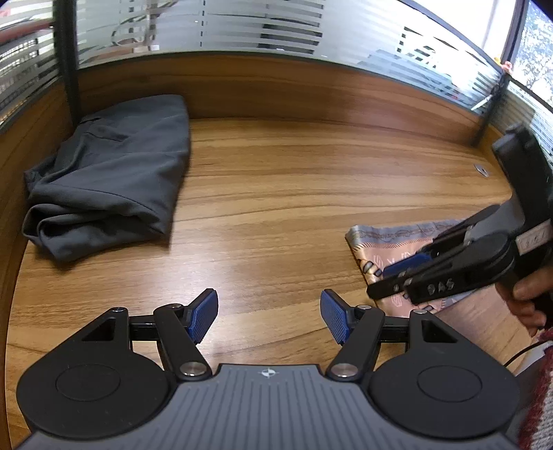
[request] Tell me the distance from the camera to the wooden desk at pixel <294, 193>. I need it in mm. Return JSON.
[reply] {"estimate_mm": 346}
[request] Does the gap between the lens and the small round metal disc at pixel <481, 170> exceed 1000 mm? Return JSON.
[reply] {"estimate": false}
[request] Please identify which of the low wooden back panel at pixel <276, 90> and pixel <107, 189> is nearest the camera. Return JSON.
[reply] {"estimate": "pixel <107, 189>"}
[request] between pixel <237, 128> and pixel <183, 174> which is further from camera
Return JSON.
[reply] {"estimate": "pixel <237, 128>"}
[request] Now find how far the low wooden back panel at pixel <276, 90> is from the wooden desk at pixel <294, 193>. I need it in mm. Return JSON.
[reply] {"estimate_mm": 256}
